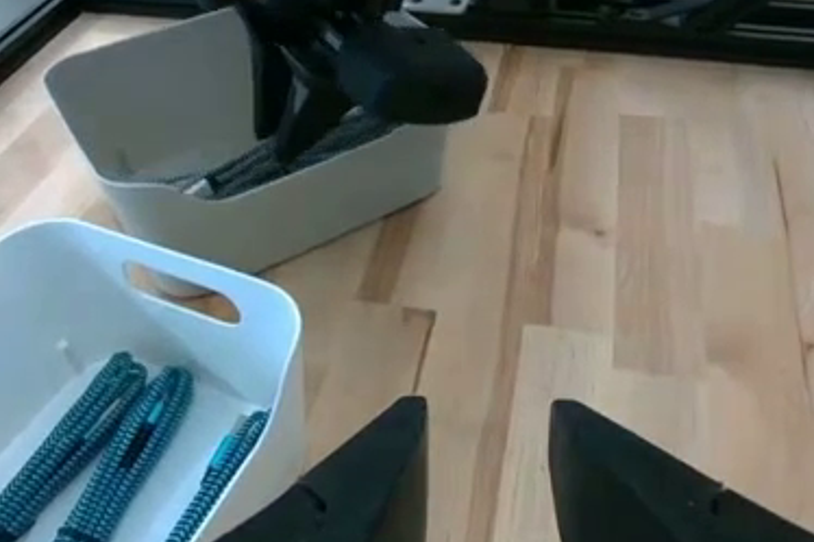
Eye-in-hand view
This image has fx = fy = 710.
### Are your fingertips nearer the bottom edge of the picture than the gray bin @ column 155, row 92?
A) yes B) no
A

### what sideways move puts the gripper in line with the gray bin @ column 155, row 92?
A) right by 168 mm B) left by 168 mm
B

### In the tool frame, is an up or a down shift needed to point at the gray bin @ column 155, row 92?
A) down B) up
B

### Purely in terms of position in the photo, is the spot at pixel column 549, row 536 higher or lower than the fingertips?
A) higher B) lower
B

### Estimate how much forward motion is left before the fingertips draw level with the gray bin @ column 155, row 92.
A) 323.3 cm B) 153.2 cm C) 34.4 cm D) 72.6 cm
C

